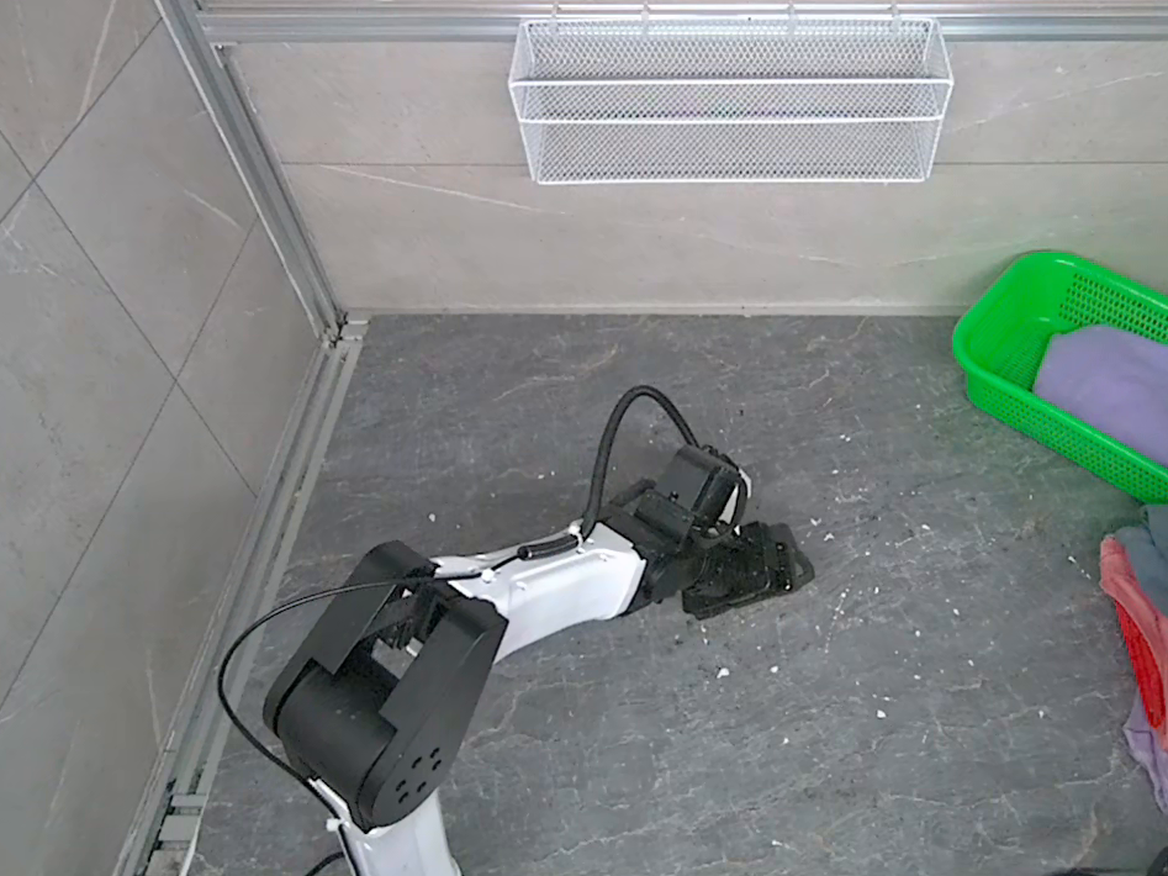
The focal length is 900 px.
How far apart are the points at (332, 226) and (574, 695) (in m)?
0.677
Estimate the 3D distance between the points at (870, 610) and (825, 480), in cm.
17.0
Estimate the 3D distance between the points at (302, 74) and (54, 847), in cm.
78.1
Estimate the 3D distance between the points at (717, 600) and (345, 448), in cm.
53.4
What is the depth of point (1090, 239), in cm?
117.9
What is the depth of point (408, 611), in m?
0.531
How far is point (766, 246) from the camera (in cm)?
117.9
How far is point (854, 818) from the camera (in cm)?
82.2
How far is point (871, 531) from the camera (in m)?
1.018
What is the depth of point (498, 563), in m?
0.546
